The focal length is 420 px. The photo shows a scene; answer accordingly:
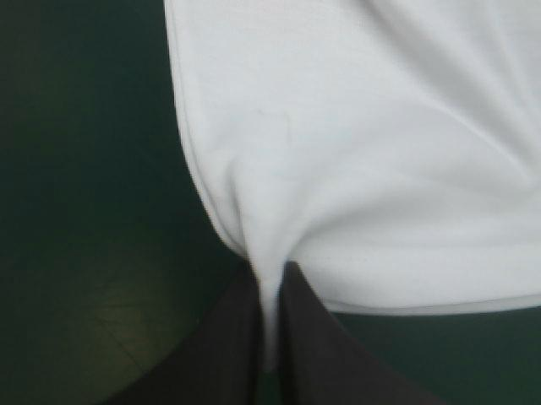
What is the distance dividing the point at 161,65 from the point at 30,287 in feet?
0.397

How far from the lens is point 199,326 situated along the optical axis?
0.272 ft

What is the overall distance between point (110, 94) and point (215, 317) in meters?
0.148

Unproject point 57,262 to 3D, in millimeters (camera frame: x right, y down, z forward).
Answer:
(-98, 38, 198)

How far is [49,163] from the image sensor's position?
0.200 m

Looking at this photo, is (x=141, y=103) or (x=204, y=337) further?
(x=141, y=103)

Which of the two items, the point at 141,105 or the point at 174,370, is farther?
the point at 141,105

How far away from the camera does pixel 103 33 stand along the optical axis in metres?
0.201

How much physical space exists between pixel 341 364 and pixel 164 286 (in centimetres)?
13.9

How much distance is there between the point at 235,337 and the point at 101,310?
13.9 centimetres

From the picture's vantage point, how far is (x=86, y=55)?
0.202 meters

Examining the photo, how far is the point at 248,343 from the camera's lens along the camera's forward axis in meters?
0.080

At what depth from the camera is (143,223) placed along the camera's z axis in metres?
0.195

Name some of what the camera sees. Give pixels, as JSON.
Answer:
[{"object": "T-shirt", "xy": [355, 169]}]

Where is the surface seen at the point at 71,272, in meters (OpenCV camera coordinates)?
(-0.091, 0.043, 0.197)

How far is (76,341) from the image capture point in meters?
0.195

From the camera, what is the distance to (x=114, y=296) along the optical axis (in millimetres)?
195
